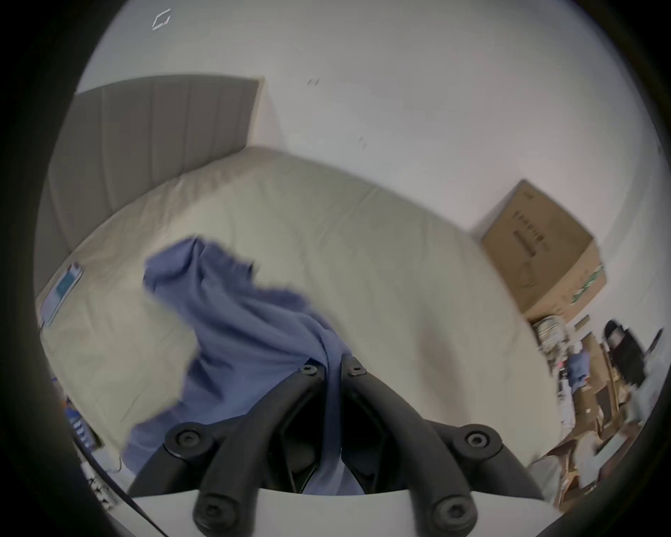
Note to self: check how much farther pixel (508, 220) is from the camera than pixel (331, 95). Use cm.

~13.3 centimetres

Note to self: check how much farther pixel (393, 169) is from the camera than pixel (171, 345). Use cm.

~72.2 centimetres

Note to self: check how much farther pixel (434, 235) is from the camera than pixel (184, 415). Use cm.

~62.4 centimetres

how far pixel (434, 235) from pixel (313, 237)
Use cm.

~55.4 centimetres

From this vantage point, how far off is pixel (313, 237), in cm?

~48.0 centimetres

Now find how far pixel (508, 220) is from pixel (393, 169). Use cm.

~74.6 centimetres

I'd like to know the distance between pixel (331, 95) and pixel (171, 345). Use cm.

~109.0 centimetres

